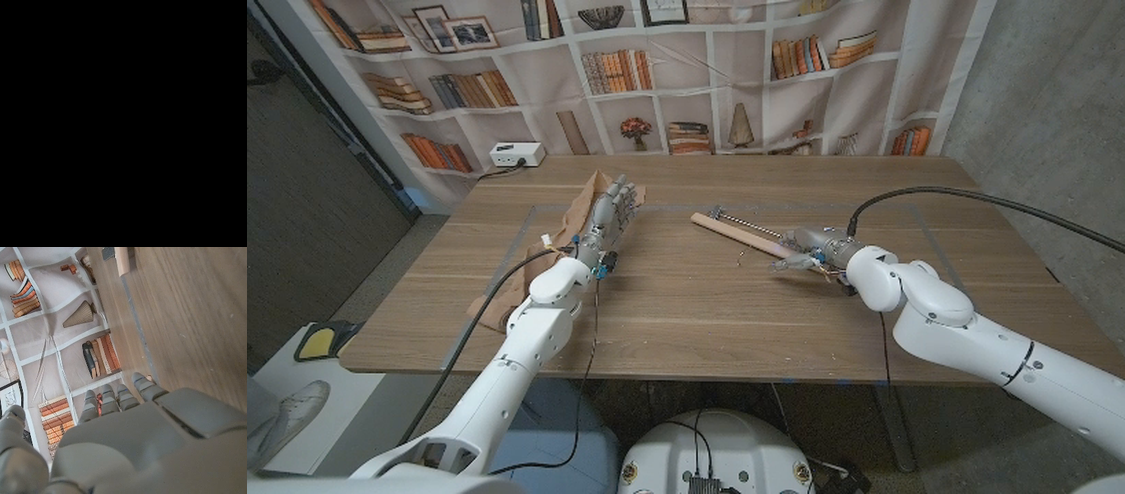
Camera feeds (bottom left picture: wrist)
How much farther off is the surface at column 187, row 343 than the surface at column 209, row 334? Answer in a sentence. Behind the surface at column 209, row 334, at a greater camera distance, sits the surface at column 187, row 343, by 0.029m.
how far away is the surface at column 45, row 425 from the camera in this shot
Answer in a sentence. The camera depth at the surface at column 45, row 425 is 0.466m.
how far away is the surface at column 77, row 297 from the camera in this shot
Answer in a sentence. From the lens, the surface at column 77, row 297 is about 0.552m away.
